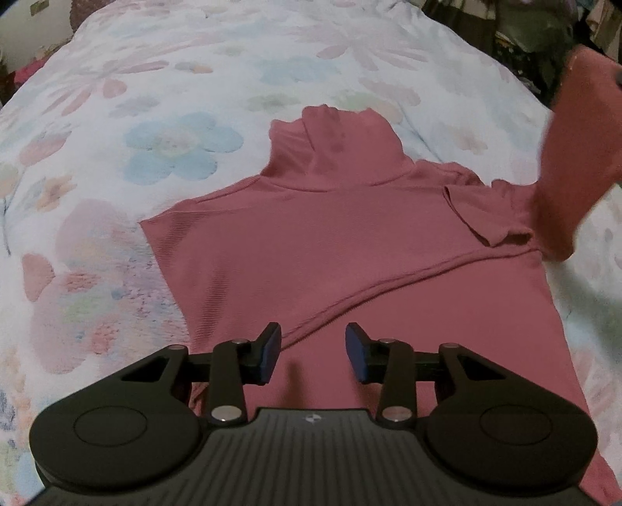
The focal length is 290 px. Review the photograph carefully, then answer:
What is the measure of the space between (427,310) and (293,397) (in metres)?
0.128

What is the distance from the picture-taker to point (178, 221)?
0.821 feet

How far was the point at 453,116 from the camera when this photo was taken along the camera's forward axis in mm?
430

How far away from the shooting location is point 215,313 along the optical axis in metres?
0.206

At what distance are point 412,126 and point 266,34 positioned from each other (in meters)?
0.493

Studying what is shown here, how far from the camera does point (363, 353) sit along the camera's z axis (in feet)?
0.346

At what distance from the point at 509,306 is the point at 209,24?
1.008 meters

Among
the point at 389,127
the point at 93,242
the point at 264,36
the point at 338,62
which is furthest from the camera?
the point at 264,36

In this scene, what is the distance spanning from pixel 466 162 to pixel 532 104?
0.550 m

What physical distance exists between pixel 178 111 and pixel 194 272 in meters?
0.290

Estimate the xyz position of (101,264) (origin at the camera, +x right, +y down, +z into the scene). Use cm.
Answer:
(-18.8, 0.4, 20.8)

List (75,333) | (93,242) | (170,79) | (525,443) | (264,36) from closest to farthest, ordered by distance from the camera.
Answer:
(525,443)
(75,333)
(93,242)
(170,79)
(264,36)

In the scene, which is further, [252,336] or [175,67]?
[175,67]

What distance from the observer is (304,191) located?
289mm

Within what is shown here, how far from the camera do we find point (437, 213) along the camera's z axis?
29.0cm

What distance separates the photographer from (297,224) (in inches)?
10.49

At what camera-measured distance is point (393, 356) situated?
0.301 ft

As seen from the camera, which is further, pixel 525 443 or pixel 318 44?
pixel 318 44

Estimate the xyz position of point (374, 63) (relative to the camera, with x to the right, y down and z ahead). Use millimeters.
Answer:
(135, -425, 514)

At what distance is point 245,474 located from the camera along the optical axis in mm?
42

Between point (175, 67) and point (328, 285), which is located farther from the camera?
point (175, 67)

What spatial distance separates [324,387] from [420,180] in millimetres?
254

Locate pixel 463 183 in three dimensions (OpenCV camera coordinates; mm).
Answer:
(194, -97, 328)
